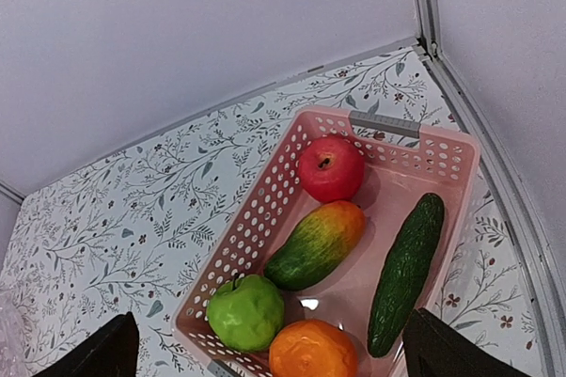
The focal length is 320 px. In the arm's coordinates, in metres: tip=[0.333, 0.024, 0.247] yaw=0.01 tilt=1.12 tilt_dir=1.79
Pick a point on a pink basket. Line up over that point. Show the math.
Pink basket: at (441, 166)
Where the gripper would land: (367, 352)
Offset right in the picture ~ 0.112 m
Offset up in the picture ~ 0.168 m
Picture right, in the arm's axes = (cos(yaw), sin(yaw)) = (cos(0.01), sin(0.01)) = (1.000, 0.010)
Picture up, in the arm's axes = (-sin(yaw), cos(yaw)) = (-0.010, 1.000)
Move = offset right * picture right + offset up * picture up = 0.112 * (1.000, 0.010) + 0.168 * (-0.010, 1.000) = (0.110, 0.169) m
Target = tip + move = (0.333, 0.024) + (0.110, 0.169) = (0.443, 0.193) m
Distance to move = sqrt(0.110**2 + 0.169**2) = 0.202 m
Already lined up (within 0.02 m)? 0.202 >= 0.02, so no
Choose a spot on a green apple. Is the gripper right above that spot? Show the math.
Green apple: at (244, 311)
Where the gripper would land: (367, 352)
Offset right in the picture ~ -0.097 m
Offset up in the picture ~ 0.045 m
Picture right, in the arm's axes = (cos(yaw), sin(yaw)) = (cos(0.01), sin(0.01)) = (1.000, 0.010)
Picture up, in the arm's axes = (-sin(yaw), cos(yaw)) = (-0.010, 1.000)
Move = offset right * picture right + offset up * picture up = -0.097 * (1.000, 0.010) + 0.045 * (-0.010, 1.000) = (-0.097, 0.044) m
Target = tip + move = (0.333, 0.024) + (-0.097, 0.044) = (0.236, 0.068) m
Distance to move = sqrt((-0.097)**2 + 0.044**2) = 0.107 m
Lined up (within 0.02 m)? 0.107 >= 0.02, so no
